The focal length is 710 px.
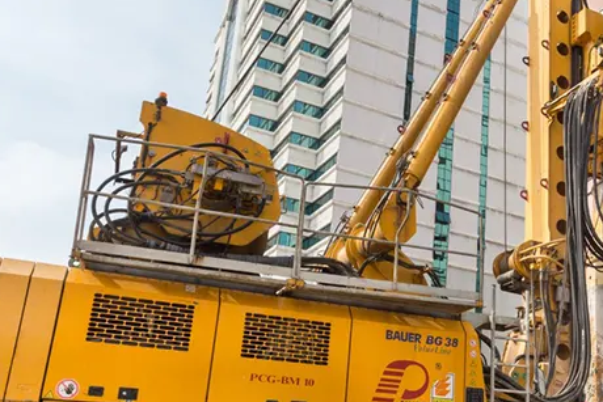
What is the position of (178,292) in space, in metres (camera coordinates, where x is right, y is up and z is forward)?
(-1.07, -0.85, 6.72)

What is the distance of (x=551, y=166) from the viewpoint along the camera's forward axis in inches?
356

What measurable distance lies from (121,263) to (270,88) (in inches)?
2169

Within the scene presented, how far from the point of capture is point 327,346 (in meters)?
6.75

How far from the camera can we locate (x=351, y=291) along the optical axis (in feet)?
22.9

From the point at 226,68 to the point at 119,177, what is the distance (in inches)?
2842

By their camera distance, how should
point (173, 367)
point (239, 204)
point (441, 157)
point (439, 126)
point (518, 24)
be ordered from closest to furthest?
1. point (173, 367)
2. point (239, 204)
3. point (439, 126)
4. point (441, 157)
5. point (518, 24)

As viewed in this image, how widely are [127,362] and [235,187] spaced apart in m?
2.23

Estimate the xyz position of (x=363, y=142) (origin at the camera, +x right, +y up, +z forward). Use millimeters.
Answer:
(4768, 4277, 52661)

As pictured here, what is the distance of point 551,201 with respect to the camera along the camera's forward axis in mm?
8826

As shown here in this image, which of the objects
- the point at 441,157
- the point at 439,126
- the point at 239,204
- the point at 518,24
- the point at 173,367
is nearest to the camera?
the point at 173,367

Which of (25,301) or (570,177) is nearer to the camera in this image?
(25,301)

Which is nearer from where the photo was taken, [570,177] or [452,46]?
[570,177]

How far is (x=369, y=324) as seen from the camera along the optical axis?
688cm

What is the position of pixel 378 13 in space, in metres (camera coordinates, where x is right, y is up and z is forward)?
(6.29, 14.62, 56.91)

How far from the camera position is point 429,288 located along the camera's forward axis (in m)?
7.25

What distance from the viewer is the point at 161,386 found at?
6362 millimetres

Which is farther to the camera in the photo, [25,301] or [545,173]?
[545,173]

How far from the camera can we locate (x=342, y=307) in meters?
7.06

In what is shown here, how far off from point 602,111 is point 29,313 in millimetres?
6788

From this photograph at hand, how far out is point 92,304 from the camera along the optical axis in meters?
6.51

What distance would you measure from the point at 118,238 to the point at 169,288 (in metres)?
1.18

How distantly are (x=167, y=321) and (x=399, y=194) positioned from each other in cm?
393
